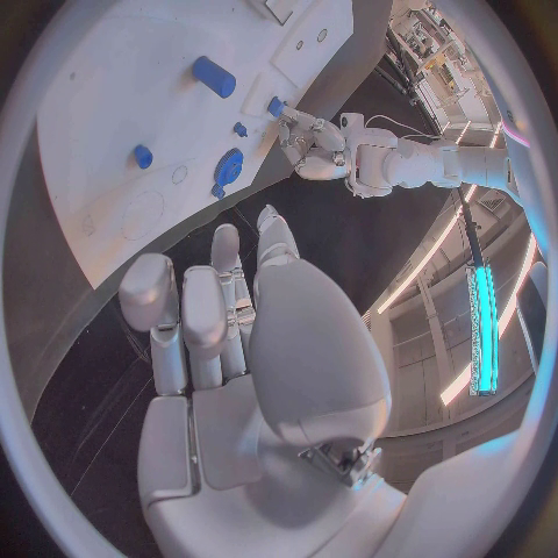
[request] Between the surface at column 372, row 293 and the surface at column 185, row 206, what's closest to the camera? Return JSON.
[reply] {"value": "surface at column 185, row 206"}
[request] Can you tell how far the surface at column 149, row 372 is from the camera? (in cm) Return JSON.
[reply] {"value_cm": 48.7}
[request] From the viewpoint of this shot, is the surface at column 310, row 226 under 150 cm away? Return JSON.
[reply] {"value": true}
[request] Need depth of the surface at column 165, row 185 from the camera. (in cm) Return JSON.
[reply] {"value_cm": 15.3}
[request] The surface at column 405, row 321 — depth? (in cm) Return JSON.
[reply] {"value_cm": 208.7}
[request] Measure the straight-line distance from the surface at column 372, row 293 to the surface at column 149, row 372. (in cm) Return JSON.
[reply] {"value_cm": 151.7}
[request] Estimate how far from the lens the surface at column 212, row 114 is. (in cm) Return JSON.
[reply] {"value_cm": 13.3}
